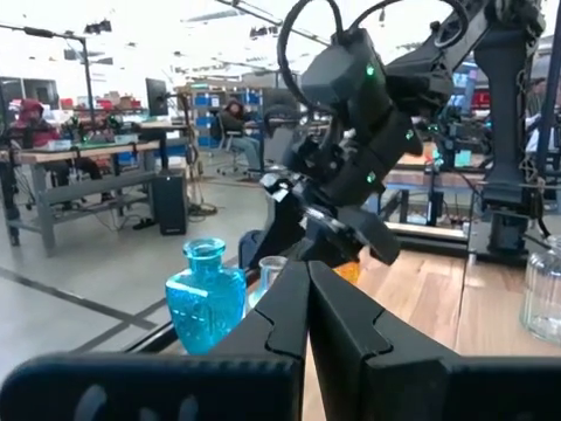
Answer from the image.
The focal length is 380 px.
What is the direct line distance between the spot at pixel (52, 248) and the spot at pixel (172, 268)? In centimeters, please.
about 129.0 cm
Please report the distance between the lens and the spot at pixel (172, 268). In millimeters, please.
about 3094 mm
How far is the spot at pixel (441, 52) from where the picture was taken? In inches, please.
about 15.8 in
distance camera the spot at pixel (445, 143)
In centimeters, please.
about 180.1 cm
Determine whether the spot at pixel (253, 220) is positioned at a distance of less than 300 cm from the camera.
no
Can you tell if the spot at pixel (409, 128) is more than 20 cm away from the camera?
yes
